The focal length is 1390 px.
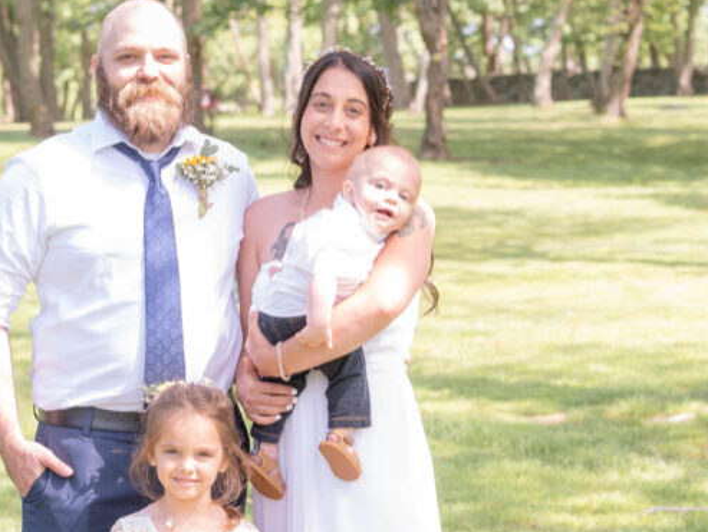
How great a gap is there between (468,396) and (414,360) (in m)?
1.30

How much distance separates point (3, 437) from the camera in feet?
12.6

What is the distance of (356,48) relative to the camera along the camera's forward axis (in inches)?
2476

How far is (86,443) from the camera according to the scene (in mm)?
3902

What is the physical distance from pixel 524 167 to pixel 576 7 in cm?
1100

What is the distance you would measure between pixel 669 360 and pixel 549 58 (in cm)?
3807

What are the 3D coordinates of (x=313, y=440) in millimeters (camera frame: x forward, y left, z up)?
(3921, 114, -493)

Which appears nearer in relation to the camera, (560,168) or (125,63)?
(125,63)

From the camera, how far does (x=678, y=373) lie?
10.2 metres

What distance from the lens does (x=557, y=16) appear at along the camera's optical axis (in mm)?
46119

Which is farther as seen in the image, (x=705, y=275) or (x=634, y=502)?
(x=705, y=275)

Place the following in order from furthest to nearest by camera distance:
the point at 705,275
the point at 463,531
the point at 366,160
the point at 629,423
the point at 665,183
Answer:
the point at 665,183, the point at 705,275, the point at 629,423, the point at 463,531, the point at 366,160

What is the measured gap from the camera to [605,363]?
10.7m

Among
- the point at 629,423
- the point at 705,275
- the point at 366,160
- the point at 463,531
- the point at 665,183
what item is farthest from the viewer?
the point at 665,183

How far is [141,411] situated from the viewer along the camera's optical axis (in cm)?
392

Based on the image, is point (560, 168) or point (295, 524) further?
point (560, 168)

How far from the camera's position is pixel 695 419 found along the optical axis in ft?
29.3

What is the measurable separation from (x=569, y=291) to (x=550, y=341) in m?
2.56

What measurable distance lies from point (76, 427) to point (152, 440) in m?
0.36

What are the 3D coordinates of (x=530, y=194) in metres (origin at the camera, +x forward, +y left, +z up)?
(22.97, -2.91, 1.17)

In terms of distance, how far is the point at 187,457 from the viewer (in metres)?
3.66

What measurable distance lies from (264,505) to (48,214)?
1.05 m

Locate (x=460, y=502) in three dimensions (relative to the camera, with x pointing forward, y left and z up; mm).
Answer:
(7393, -564, -1255)
